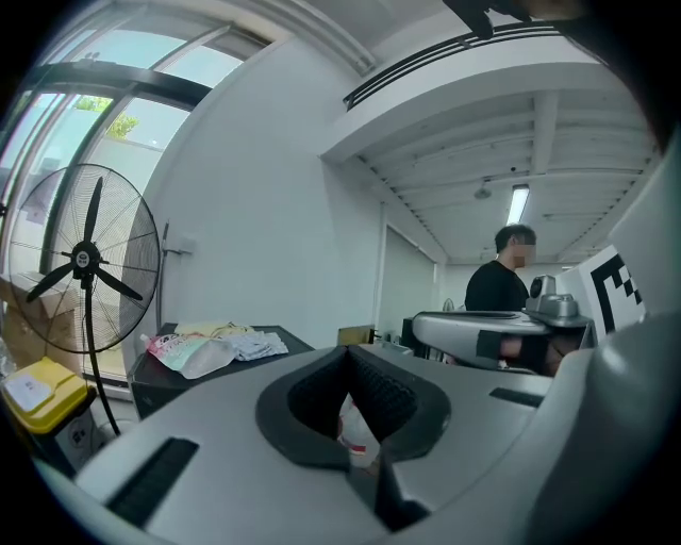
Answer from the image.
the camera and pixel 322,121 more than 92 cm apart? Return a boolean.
true

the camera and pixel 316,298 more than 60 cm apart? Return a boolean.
true

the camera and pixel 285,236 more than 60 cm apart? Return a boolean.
true

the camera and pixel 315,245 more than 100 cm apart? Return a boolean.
true

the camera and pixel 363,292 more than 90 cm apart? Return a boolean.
true

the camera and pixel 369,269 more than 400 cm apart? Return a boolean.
false

